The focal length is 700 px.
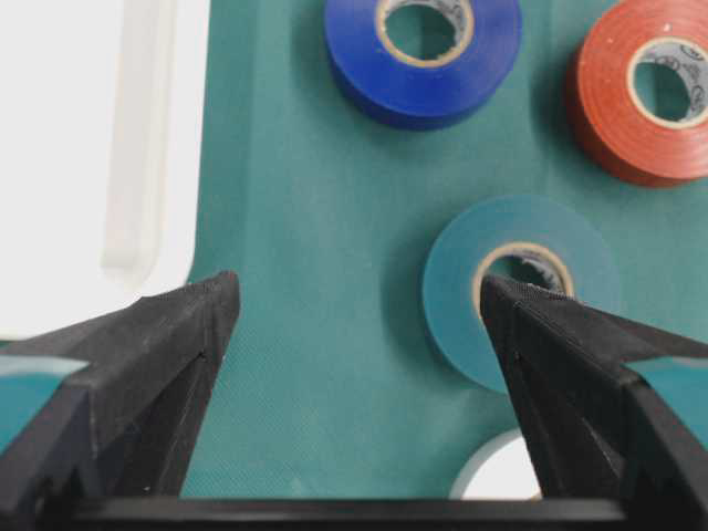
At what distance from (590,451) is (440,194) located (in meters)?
0.160

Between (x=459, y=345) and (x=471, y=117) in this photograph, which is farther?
(x=471, y=117)

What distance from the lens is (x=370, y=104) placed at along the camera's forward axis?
26.5cm

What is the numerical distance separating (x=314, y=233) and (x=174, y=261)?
0.064 meters

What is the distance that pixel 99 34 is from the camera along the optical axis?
10.80 inches

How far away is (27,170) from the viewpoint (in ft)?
0.871

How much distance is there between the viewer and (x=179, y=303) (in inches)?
5.19

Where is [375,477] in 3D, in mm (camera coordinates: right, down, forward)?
(12, 80, 259)

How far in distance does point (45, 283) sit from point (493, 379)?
0.167 meters

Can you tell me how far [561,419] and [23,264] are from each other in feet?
0.678

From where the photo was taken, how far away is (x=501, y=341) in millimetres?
151

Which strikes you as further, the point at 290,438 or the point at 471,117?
the point at 471,117

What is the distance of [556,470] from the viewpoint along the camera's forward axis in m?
0.126

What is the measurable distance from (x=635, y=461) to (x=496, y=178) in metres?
0.197

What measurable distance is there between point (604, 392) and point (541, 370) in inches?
0.99

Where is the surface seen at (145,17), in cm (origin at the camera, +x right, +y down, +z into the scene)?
(-7.7, -9.6, 27.6)

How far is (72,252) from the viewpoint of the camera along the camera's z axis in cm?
26.2

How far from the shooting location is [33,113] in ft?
0.881

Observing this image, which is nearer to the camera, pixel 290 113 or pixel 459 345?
pixel 459 345

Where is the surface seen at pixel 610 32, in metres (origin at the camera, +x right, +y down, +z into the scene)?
(0.103, -0.088, 0.269)

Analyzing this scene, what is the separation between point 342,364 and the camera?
0.867ft
